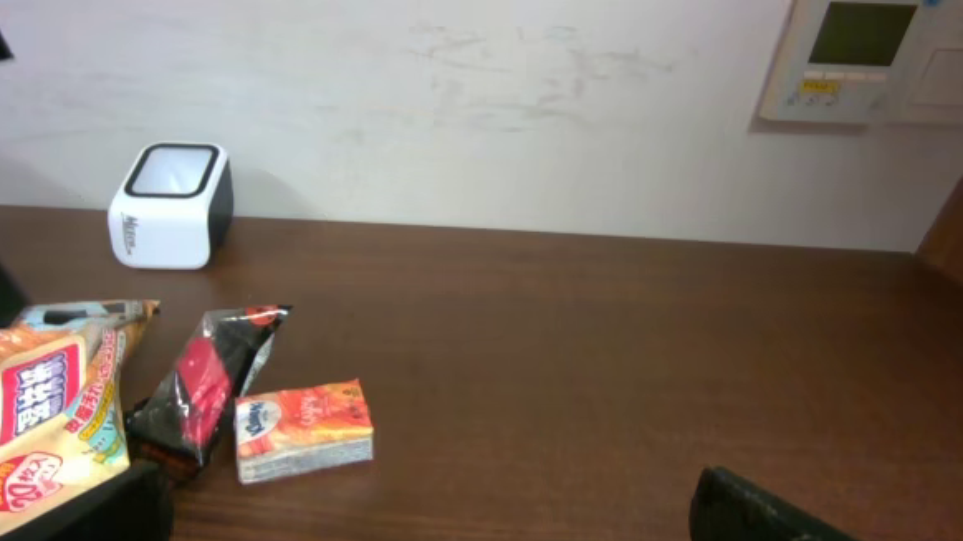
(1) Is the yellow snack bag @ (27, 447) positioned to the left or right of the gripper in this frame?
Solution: Left
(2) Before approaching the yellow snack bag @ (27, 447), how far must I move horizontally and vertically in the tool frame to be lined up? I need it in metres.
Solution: 0.201 metres left, then 0.108 metres down
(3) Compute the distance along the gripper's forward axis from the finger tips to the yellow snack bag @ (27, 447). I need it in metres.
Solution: About 0.136 metres
